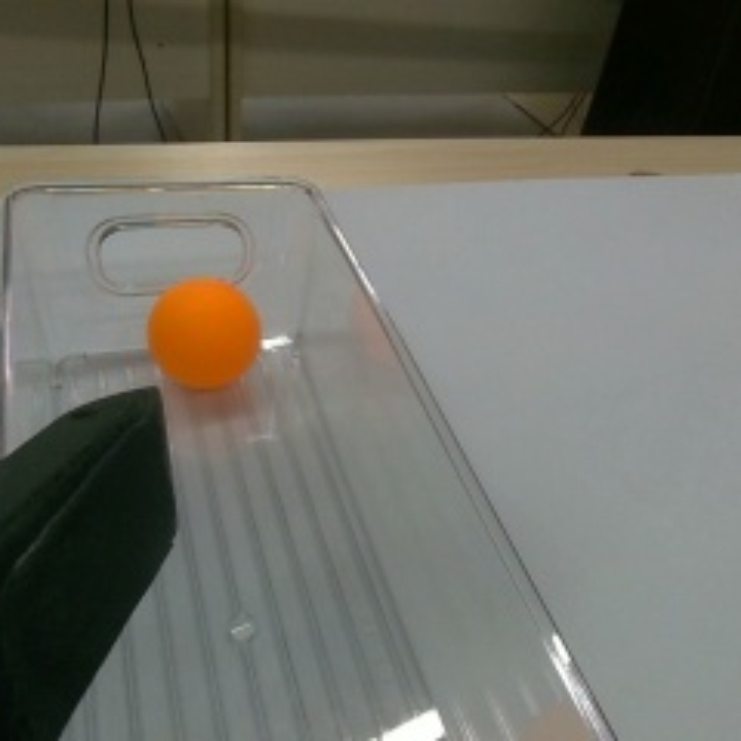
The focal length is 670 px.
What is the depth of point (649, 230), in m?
0.416
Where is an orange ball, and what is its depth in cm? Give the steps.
Position in the image: (202, 331)
Opposite edges: (149, 333), (260, 333)
Size in the image = 260 - 149 = 111 px
Physical size ≈ 3.8 cm
Depth = focal length · physical size / size in the image = 670 · 3.8 / 111 = 22.9 cm
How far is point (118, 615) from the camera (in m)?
0.076
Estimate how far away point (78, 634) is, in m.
0.069
